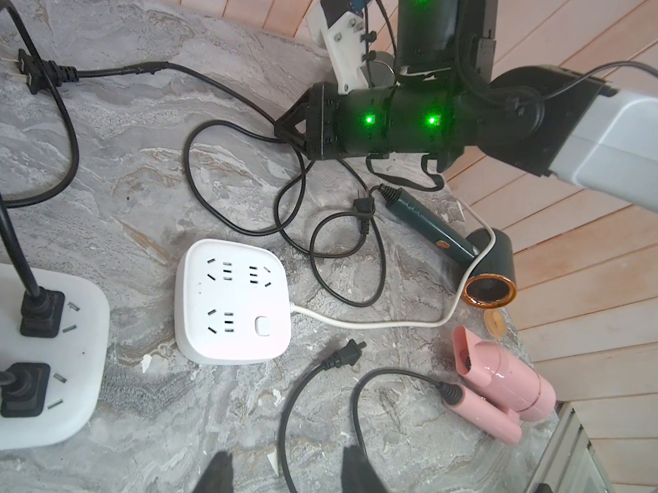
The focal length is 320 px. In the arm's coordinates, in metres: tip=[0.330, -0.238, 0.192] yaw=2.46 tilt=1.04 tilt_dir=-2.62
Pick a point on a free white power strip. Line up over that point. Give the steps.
Free white power strip: pixel (235, 342)
Spot straight below the gripper: (159, 456)
Offset right in the picture ~ 0.038 m
Offset up in the picture ~ 0.075 m
Picture right, in the arm's axes = (cos(yaw), sin(yaw)) = (cos(2.46), sin(2.46)) = (-0.777, 0.630)
Picture up, in the arm's axes = (-sin(yaw), cos(yaw)) = (-0.630, -0.777)
Move = offset right * picture right + offset up * picture up = 0.038 * (-0.777, 0.630) + 0.075 * (-0.630, -0.777) = (-0.077, -0.034) m
Goal = tip + move = (0.330, -0.238) + (-0.077, -0.034) = (0.253, -0.272) m
Length of the move = sqrt((-0.077)**2 + (-0.034)**2) = 0.084 m
Lined up already (within 0.02 m)? 0.084 >= 0.02, so no
